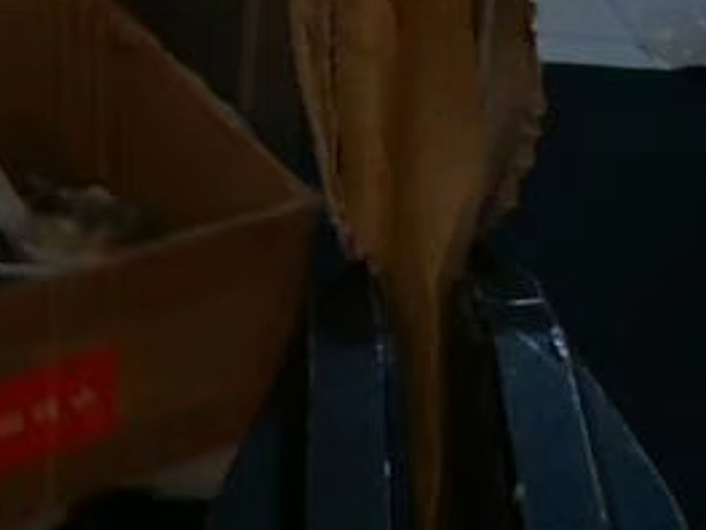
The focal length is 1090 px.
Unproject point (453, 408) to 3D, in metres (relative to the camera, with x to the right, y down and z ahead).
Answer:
(0.008, 0.011, 0.090)

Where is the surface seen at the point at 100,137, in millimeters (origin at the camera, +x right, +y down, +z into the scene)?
(-177, -90, 770)

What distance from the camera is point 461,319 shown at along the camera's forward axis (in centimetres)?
9.4

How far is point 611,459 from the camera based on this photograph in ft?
0.254

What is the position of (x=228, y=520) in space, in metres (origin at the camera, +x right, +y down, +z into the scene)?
(-0.008, 0.017, 0.077)

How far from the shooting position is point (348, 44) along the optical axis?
11.5 centimetres

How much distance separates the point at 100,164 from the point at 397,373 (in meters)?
0.716

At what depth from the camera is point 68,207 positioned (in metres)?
0.744

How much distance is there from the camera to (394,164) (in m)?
0.109

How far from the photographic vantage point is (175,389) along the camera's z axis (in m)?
0.595

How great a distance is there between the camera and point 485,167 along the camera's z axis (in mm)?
102

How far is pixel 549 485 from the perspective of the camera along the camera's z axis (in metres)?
0.074

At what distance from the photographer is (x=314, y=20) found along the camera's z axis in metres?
0.119
